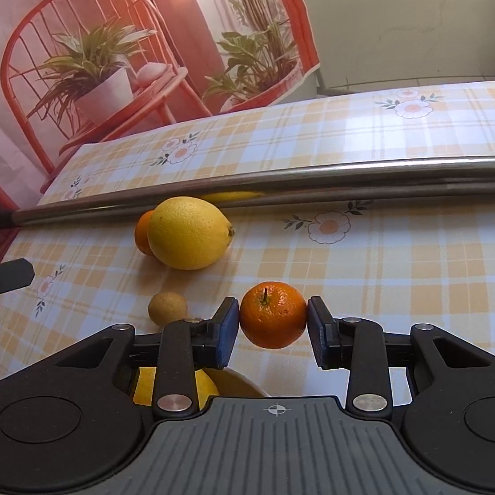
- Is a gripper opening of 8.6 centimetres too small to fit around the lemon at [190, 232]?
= No
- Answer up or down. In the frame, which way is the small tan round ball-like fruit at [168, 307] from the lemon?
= down
